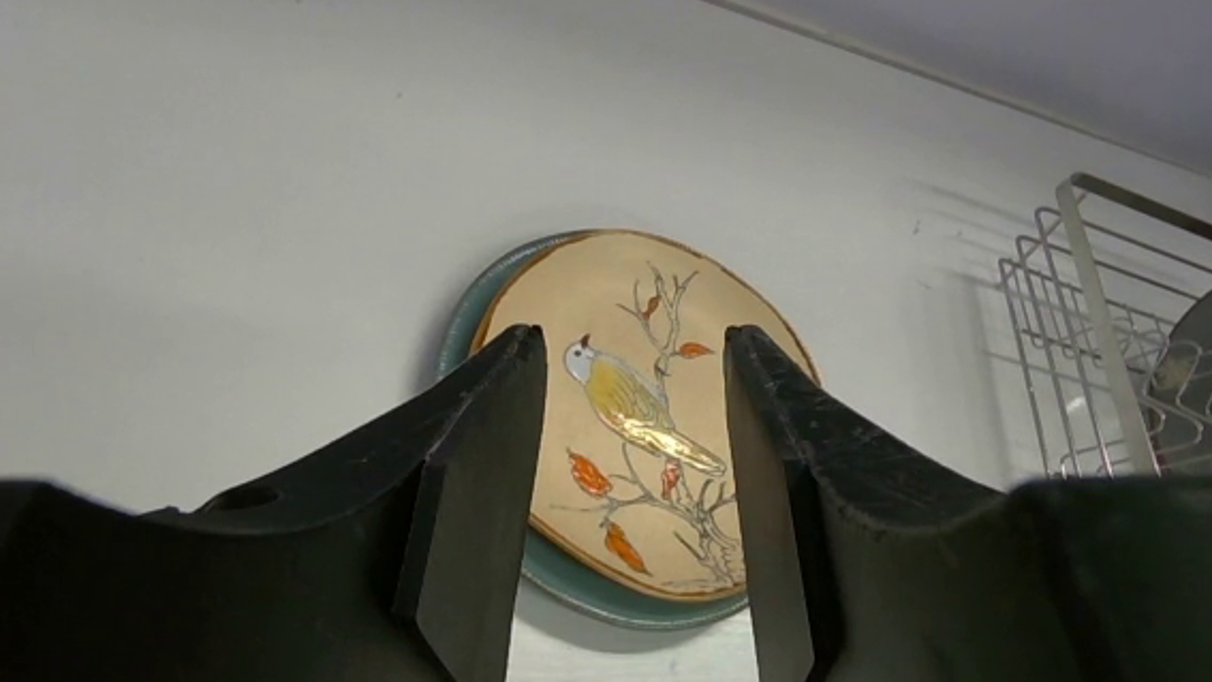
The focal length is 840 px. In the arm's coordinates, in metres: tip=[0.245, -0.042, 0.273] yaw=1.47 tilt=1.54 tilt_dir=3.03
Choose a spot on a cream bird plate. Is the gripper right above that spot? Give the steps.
Cream bird plate: at (638, 497)
Spot straight below the gripper: (403, 643)
Error right in the picture ≈ 0.094 m
Error up in the picture ≈ 0.068 m
Picture right, in the arm's axes = (cos(yaw), sin(yaw)) = (cos(1.47), sin(1.47)) = (0.101, 0.995)
Picture up, in the arm's axes = (-sin(yaw), cos(yaw)) = (-0.995, 0.101)
Move = error right × picture right + error up × picture up = 0.094 × (0.101, 0.995) + 0.068 × (-0.995, 0.101) = (-0.058, 0.100) m
Goal = tip + move = (0.245, -0.042) + (-0.058, 0.100) = (0.187, 0.058) m
Distance to move = √((-0.058)² + 0.100²) = 0.116 m
Lined up (within 0.02 m)? 0.116 ≥ 0.02, so no
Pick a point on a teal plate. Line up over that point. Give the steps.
Teal plate: at (552, 567)
Spot straight below the gripper: (403, 643)
Error right in the picture ≈ 0.056 m
Error up in the picture ≈ 0.033 m
Picture right, in the arm's axes = (cos(yaw), sin(yaw)) = (cos(1.47), sin(1.47)) = (0.101, 0.995)
Picture up, in the arm's axes = (-sin(yaw), cos(yaw)) = (-0.995, 0.101)
Move = error right × picture right + error up × picture up = 0.056 × (0.101, 0.995) + 0.033 × (-0.995, 0.101) = (-0.027, 0.059) m
Goal = tip + move = (0.245, -0.042) + (-0.027, 0.059) = (0.218, 0.017) m
Distance to move = √((-0.027)² + 0.059²) = 0.065 m
Already lined up (within 0.02 m)? 0.065 ≥ 0.02, so no
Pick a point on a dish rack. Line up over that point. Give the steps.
Dish rack: at (1131, 428)
Spot straight below the gripper: (403, 643)
Error right in the picture ≈ 0.358 m
Error up in the picture ≈ 0.119 m
Picture right, in the arm's axes = (cos(yaw), sin(yaw)) = (cos(1.47), sin(1.47)) = (0.101, 0.995)
Picture up, in the arm's axes = (-sin(yaw), cos(yaw)) = (-0.995, 0.101)
Move = error right × picture right + error up × picture up = 0.358 × (0.101, 0.995) + 0.119 × (-0.995, 0.101) = (-0.082, 0.368) m
Goal = tip + move = (0.245, -0.042) + (-0.082, 0.368) = (0.163, 0.326) m
Distance to move = √((-0.082)² + 0.368²) = 0.377 m
Already lined up (within 0.02 m)? 0.377 ≥ 0.02, so no
